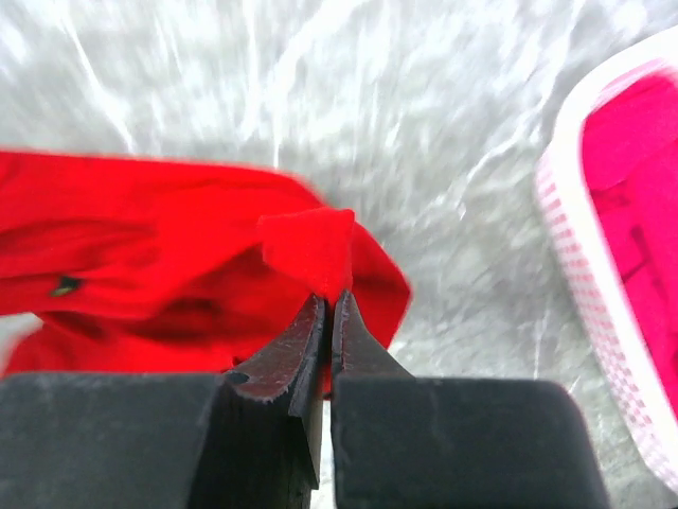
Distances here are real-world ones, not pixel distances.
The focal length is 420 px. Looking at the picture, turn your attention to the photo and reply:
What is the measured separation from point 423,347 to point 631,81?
0.805ft

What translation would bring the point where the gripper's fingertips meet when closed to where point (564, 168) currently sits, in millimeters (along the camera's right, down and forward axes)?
(141, -71, 110)

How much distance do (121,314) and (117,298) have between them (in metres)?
0.012

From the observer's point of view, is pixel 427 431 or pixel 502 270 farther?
pixel 502 270

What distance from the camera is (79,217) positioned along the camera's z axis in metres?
0.299

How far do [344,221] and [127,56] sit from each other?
0.986ft

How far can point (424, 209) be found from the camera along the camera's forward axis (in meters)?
0.342

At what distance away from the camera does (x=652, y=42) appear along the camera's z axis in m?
0.268

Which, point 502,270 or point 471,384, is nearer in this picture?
point 471,384

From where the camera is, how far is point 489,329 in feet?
1.109

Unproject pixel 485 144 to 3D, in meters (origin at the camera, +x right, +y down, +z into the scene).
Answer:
(0.116, -0.090, 0.348)

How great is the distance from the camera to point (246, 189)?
29.8 cm

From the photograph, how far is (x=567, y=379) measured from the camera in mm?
338

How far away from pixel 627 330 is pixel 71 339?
383mm

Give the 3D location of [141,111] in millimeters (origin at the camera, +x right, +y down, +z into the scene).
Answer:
(-169, -115, 339)

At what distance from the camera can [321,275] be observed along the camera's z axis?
0.489 feet

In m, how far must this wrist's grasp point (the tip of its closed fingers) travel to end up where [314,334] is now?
0.046

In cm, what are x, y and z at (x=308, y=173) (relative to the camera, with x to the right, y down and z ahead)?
(-3.2, -6.5, 34.1)

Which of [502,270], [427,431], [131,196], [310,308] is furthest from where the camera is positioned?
[502,270]

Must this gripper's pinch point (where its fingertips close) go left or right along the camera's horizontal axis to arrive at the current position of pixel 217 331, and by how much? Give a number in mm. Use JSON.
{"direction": "left", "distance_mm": 88}

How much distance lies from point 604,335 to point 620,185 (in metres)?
0.112

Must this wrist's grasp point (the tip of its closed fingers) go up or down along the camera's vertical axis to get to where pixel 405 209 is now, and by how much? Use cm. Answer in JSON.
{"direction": "up", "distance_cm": 5.4}

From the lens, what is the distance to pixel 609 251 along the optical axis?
0.314 metres

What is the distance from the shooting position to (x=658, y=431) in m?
0.253

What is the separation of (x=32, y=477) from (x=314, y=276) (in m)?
0.123

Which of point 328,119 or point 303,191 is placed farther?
point 328,119

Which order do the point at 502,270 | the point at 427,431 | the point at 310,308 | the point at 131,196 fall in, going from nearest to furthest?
the point at 427,431
the point at 310,308
the point at 131,196
the point at 502,270
